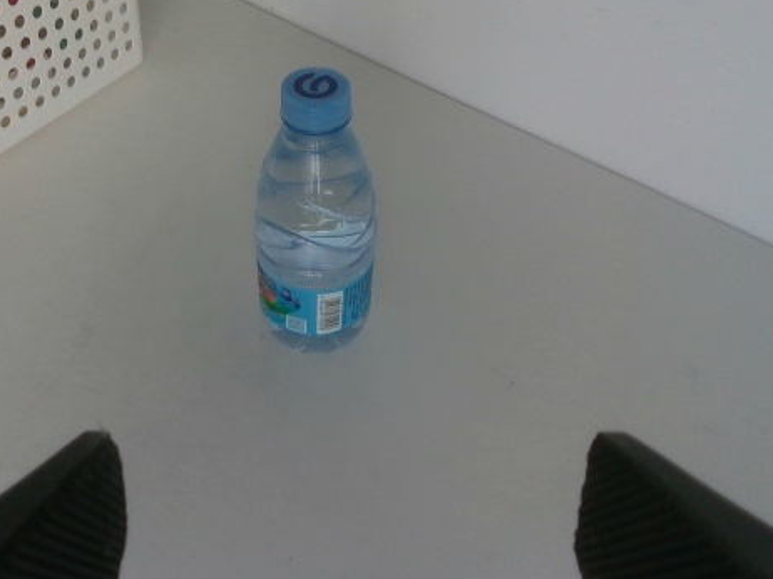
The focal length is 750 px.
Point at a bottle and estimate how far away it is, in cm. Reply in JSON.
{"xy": [313, 191], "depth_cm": 35.5}
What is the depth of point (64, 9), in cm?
53.6
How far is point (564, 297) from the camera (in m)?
0.47
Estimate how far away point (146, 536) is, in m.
0.36
